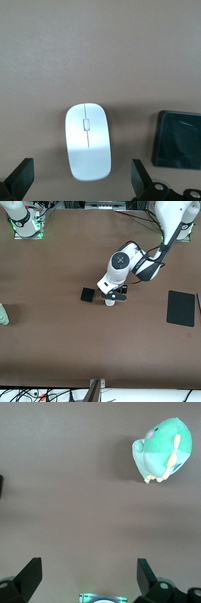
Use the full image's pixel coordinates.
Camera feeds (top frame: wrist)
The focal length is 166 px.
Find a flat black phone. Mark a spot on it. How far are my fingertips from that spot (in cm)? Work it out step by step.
Where the fingertips would meet: at (82, 162), depth ~ 16.4 cm
Flat black phone: at (180, 140), depth ~ 21.5 cm
Ahead = object depth - fingertip depth = 21.5 - 16.4 = 5.1 cm
Right of the fingertips ~ 12.5 cm
Down from the fingertips ~ -0.9 cm
Straight-line distance = sqrt(ahead**2 + right**2 + down**2) = sqrt(5.1**2 + 12.5**2 + (-0.9)**2) = 13.5 cm
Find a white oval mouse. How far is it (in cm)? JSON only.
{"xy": [88, 142], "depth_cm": 20.7}
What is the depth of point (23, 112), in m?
0.23
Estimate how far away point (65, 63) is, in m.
0.22
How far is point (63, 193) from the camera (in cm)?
24.0
